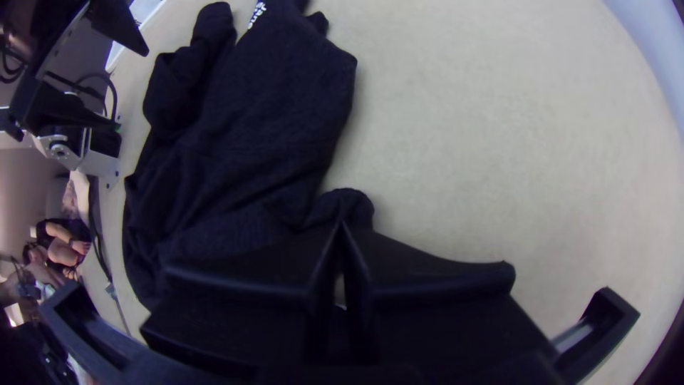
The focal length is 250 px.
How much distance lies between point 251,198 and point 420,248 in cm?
9.5

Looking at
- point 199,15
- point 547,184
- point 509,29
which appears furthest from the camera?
point 199,15

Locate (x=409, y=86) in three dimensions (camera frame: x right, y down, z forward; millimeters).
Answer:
(43, -49, 148)

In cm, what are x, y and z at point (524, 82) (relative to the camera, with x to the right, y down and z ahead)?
(12.5, -5.6, 12.7)

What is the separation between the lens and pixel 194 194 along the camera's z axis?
0.124 metres

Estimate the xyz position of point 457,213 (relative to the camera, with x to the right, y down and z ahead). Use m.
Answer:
(0.064, 0.028, 0.124)

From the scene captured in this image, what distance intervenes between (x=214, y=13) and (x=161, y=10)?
11.89 inches

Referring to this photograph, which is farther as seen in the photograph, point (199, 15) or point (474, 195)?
point (199, 15)

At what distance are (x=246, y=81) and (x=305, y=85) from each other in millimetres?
44

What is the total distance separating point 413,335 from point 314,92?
0.420 ft

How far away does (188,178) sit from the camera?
12.5 cm

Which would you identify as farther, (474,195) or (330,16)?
(330,16)

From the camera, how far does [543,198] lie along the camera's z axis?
0.362 ft

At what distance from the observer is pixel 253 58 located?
15.7cm

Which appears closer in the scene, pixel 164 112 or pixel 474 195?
pixel 474 195

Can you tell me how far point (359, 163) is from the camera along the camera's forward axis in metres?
0.145

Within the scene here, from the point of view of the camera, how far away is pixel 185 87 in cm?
15.9

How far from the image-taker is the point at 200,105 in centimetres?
17.2

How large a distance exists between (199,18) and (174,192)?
0.181 m

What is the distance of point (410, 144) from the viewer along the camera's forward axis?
14.0cm

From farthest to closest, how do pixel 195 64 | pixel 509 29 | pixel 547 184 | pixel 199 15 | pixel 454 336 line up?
pixel 199 15 → pixel 195 64 → pixel 509 29 → pixel 547 184 → pixel 454 336

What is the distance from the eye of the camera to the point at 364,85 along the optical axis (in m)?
0.155

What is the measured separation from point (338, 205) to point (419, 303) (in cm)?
8.3
